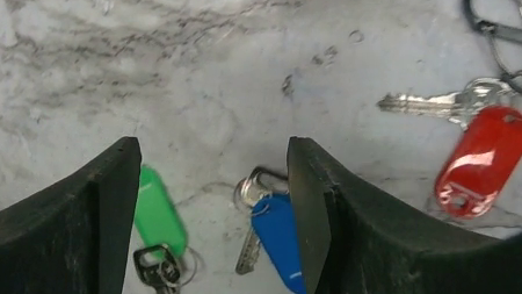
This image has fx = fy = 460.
<question>Along the viewing direction, how far away is the blue-tagged key @ (274, 226)?
(1) 0.431 m (2) 0.202 m (3) 0.295 m (4) 0.138 m</question>
<answer>(2)</answer>
<question>Please, the length of the red-tagged key @ (495, 140)?
(1) 0.049 m (2) 0.098 m</question>
<answer>(1)</answer>
<question>How far away from the viewer does the green-tagged key @ (158, 223) sit?
(1) 0.219 m (2) 0.045 m (3) 0.099 m (4) 0.481 m</question>
<answer>(1)</answer>
